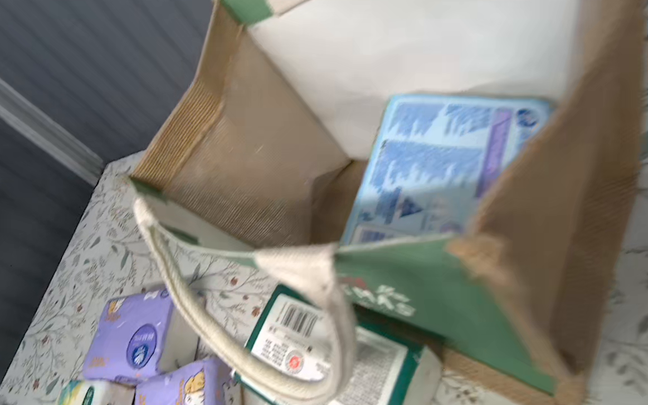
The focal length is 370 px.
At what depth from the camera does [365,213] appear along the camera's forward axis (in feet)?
0.838

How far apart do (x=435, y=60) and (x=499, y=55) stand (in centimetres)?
3.7

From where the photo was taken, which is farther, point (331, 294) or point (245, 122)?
point (245, 122)

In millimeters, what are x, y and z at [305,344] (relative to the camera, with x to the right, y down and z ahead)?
(-17, 108, 302)

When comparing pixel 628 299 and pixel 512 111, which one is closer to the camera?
pixel 512 111

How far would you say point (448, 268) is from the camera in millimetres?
128

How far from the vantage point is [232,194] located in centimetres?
31.1

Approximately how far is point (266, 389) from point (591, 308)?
0.724 feet

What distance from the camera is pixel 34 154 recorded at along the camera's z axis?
73.2 centimetres

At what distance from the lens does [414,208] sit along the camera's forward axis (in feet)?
0.812

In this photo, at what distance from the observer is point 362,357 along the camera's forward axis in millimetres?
280

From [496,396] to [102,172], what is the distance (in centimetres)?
89.2

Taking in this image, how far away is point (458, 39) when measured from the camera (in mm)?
262

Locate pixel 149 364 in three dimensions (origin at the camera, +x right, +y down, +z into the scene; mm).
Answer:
(-185, 160, 360)

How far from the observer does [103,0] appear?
52.3 cm

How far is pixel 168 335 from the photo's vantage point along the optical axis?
0.377 m

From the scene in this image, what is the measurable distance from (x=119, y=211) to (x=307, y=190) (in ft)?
1.616

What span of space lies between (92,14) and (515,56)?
586 millimetres

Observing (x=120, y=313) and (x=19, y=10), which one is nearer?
(x=120, y=313)

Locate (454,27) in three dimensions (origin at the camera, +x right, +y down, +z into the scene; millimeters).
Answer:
(76, -99, 256)

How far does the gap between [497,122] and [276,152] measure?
0.556ft

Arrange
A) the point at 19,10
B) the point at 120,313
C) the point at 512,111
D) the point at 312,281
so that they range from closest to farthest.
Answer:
1. the point at 312,281
2. the point at 512,111
3. the point at 120,313
4. the point at 19,10

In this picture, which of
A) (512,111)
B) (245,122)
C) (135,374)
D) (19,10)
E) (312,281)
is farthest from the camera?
(19,10)
